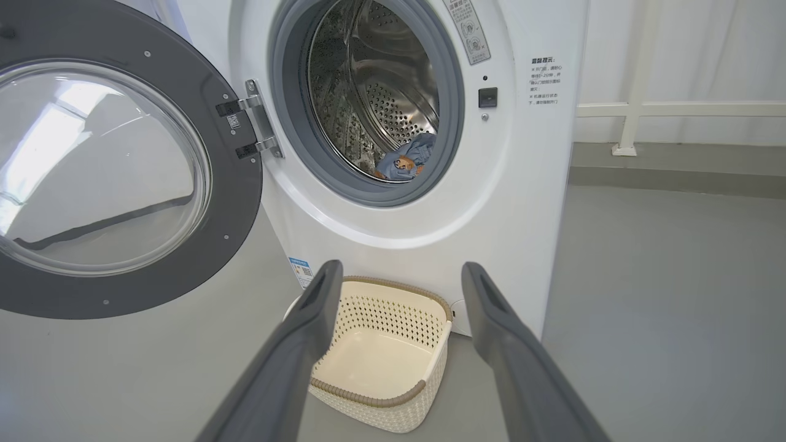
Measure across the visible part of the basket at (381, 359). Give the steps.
Real size ~ 22.1 cm
Endpoints: (361, 421), (407, 286)
Apparent size = sqrt((407 - 361)**2 + (421 - 286)**2) = 143 px
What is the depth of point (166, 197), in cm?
43.6
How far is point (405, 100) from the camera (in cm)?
68.7
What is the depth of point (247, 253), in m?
1.007
